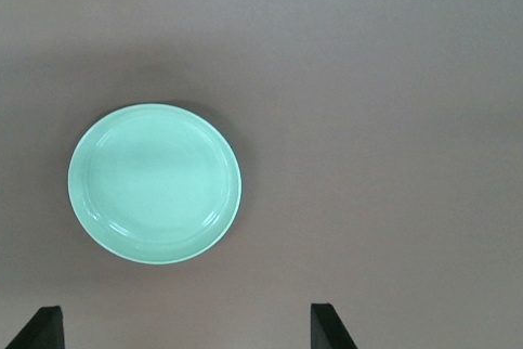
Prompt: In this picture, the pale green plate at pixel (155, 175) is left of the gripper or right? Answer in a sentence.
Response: Relative to my fingers, the pale green plate is on my left.

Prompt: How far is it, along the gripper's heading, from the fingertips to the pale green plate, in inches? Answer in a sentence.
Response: To be level with the pale green plate, the gripper must still advance 13.3 inches.

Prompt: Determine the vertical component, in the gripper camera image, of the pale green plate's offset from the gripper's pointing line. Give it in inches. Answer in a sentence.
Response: Aligning the fingers with the pale green plate, as seen in the wrist camera, takes a vertical move of 0.1 inches up.

